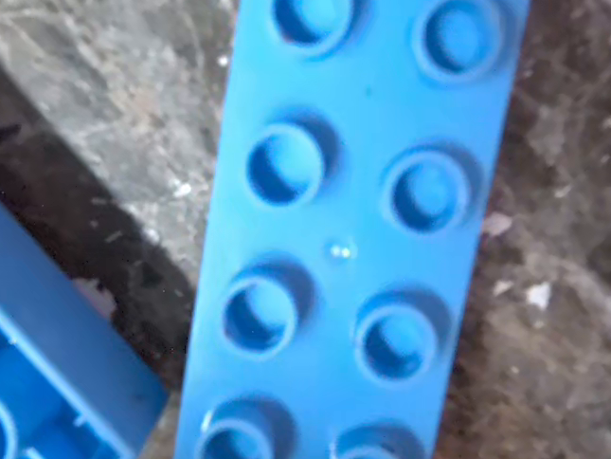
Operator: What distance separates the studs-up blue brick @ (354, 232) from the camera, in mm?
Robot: 75 mm
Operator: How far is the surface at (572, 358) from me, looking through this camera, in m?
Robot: 0.096 m
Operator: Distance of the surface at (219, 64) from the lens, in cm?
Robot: 9.2 cm
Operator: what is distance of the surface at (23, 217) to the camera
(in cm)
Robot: 9.6 cm
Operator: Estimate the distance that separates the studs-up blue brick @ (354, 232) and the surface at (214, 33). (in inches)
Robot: 1.4 in
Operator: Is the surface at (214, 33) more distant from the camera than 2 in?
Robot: yes
